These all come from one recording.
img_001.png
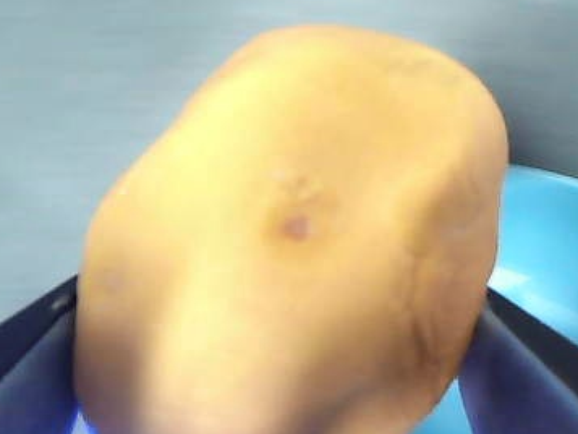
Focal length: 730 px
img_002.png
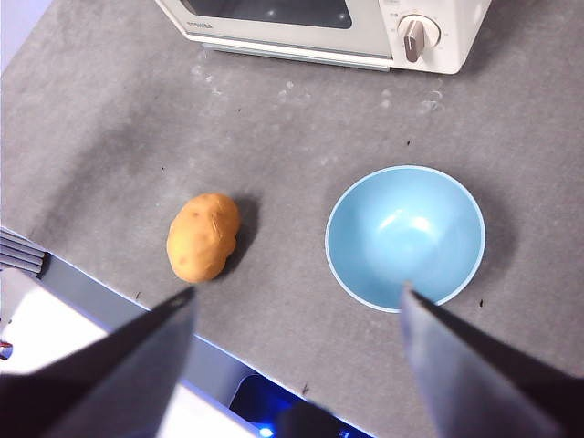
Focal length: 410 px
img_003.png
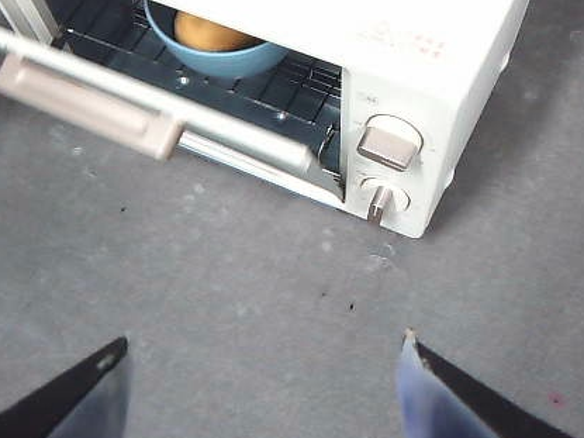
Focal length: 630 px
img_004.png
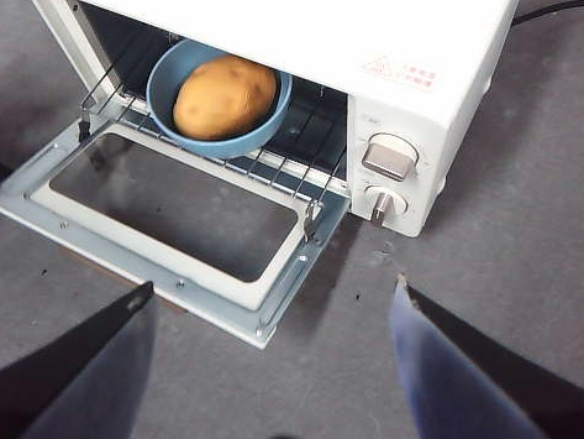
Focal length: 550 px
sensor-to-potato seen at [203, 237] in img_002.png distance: 39.0 cm
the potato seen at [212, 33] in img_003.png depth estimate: 40.3 cm
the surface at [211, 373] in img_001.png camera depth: 8.8 cm
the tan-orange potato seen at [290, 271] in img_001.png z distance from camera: 9.0 cm
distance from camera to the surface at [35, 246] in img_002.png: 55.9 cm
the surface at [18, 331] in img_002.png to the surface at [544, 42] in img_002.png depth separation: 10.2 cm
